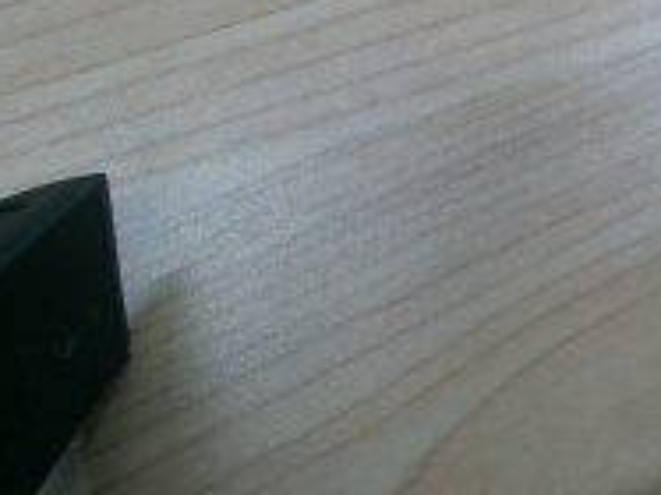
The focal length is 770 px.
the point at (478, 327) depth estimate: 0.101 m
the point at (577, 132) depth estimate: 0.107 m
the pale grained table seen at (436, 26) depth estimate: 0.115 m
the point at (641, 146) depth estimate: 0.106 m
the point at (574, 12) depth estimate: 0.114 m
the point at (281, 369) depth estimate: 0.102 m
